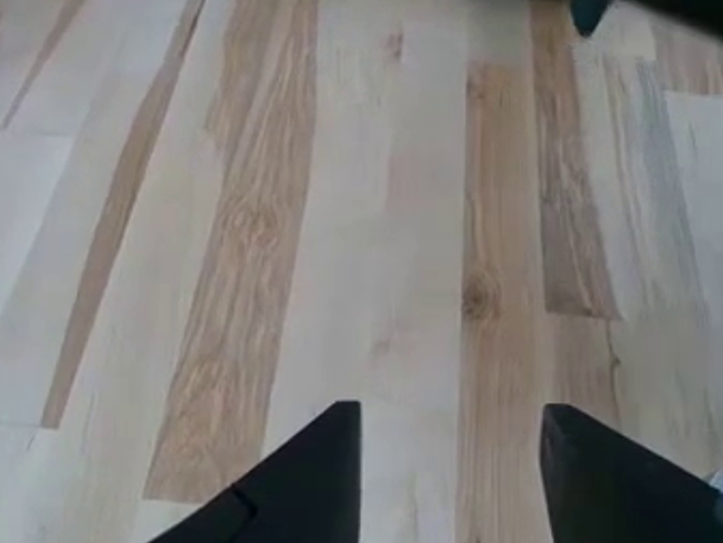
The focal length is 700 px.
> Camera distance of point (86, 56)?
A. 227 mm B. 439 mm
B
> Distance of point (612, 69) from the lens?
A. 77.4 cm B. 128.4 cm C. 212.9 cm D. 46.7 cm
D
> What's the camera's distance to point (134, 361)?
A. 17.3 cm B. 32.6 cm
B
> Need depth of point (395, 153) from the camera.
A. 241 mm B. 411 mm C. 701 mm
B
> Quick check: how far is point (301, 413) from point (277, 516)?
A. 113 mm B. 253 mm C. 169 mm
B
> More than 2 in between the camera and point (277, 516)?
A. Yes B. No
A
